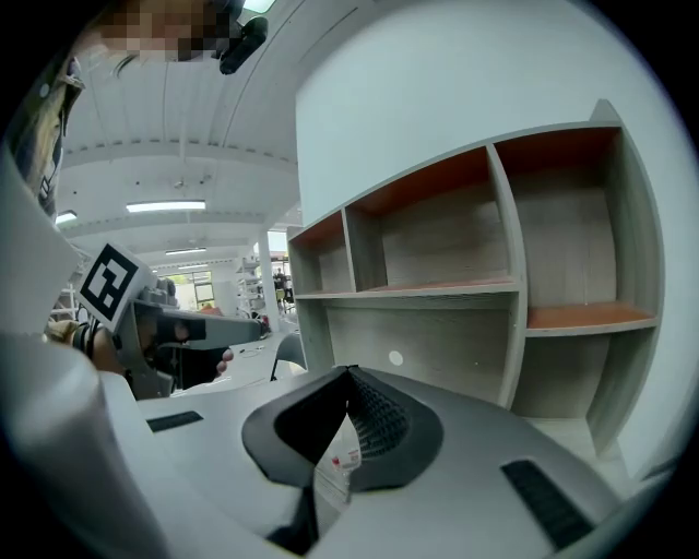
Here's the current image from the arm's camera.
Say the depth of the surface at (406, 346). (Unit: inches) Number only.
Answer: 17.3
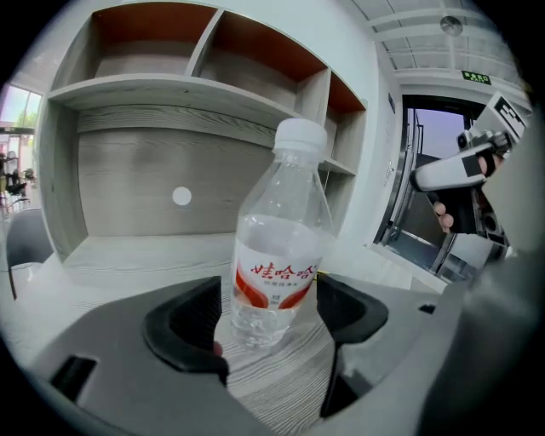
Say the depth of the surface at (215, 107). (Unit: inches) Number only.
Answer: 8.8
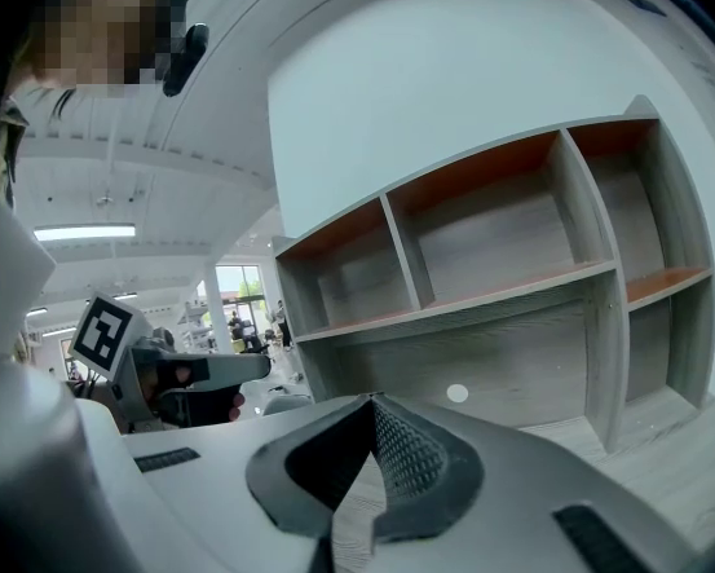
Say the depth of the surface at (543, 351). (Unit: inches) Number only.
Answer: 10.9
